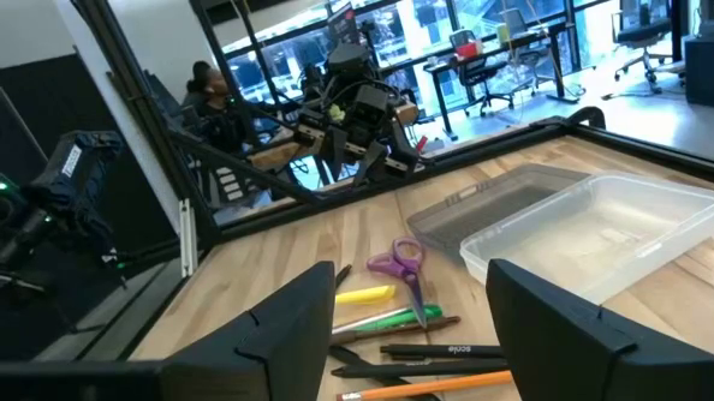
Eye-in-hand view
Is the gripper currently to the right of the dark pen located at (x=340, y=353), so that it must move left? (Y/N)
Y
Is it an upward or downward move in the gripper's image to point at the dark pen located at (x=340, y=353)?
down
Along the approach vector, what's the offset from the TCP to the purple-handled scissors located at (x=393, y=263) (cm)?
34.2
Tell me how to nudge the arm so it's aiming right at the orange pencil located at (x=493, y=378). Report lengths in cm.
right: 6.8, down: 15.3
